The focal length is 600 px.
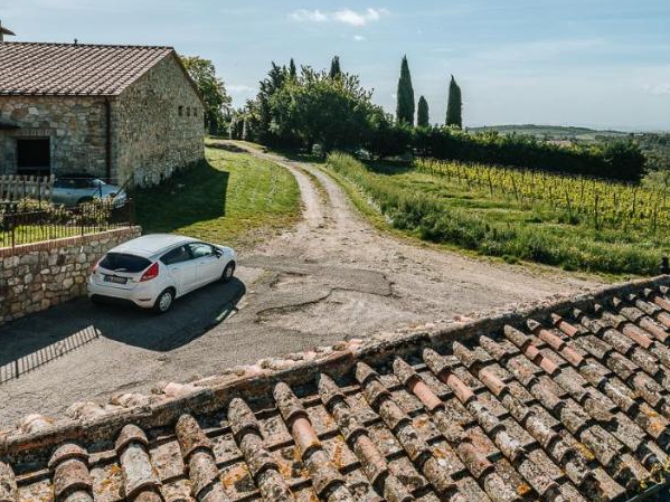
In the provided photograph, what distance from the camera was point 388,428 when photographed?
5.03 m

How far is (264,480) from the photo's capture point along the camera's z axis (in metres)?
4.42

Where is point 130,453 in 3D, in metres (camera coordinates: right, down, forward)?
(-1.33, 1.34, 4.67)

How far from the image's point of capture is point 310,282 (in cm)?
1754

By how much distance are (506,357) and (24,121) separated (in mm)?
23033

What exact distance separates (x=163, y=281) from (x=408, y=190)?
17499 mm

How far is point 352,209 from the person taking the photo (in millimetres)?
28736

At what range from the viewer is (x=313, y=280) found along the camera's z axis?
58.3ft

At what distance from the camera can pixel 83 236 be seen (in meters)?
16.3

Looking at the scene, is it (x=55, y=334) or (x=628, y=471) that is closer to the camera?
(x=628, y=471)

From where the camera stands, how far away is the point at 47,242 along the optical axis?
15.2 m

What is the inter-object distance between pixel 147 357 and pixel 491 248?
1276 cm

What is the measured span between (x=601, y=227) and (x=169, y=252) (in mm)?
18306

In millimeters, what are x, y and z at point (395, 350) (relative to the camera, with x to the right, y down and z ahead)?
(633, 951, 6020)

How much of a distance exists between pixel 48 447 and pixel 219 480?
1265mm

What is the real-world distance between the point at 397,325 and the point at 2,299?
332 inches

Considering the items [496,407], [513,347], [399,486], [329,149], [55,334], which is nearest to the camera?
[399,486]

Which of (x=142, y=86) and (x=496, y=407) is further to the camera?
(x=142, y=86)

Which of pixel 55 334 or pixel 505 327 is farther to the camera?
pixel 55 334

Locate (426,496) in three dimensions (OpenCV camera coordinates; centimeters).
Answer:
(66, 165, 427)

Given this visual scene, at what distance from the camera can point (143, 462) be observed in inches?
180

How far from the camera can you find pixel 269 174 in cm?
3530

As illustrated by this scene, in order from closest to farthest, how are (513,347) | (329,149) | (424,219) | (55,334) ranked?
(513,347)
(55,334)
(424,219)
(329,149)
